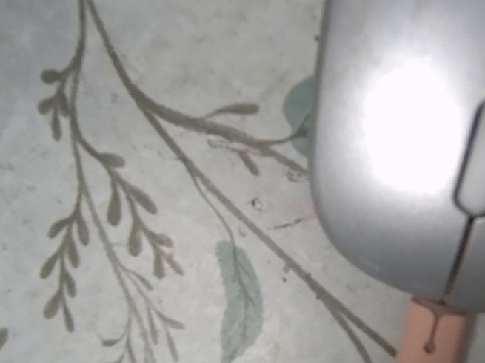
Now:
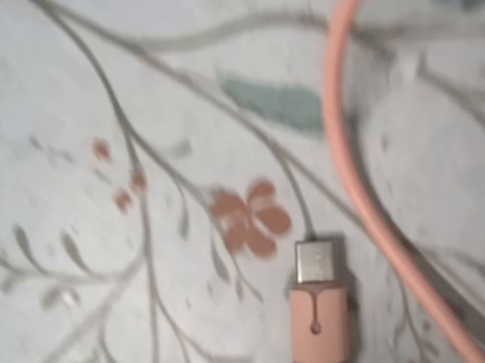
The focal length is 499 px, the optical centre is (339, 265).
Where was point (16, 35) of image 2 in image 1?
[296, 324]
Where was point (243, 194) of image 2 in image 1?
out of view
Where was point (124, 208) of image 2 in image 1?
out of view
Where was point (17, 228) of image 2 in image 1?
out of view
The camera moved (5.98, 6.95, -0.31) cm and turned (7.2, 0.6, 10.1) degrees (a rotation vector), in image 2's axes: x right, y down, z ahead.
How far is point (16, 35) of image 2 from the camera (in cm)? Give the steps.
In image 1: (296, 324)
Lens distortion: small, but non-square pixels can throw off triangulation
Depth ≈ 10.3 cm
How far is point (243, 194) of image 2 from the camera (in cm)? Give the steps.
In image 1: out of view, so can't triangulate
Depth ≈ 9.9 cm
